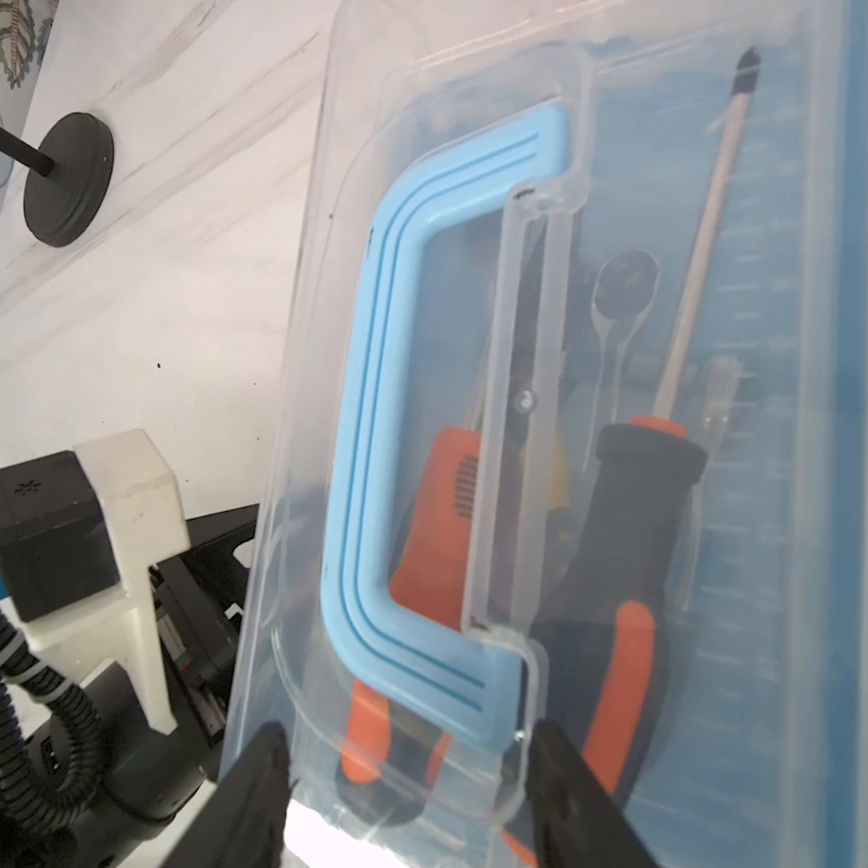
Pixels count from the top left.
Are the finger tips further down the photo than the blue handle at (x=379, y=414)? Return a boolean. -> True.
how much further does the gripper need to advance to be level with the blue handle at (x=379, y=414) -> The forward offset of the blue handle at (x=379, y=414) from the gripper's fingertips along the gripper's axis is 0.059m.
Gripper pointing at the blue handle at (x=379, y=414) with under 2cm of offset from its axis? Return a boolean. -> false
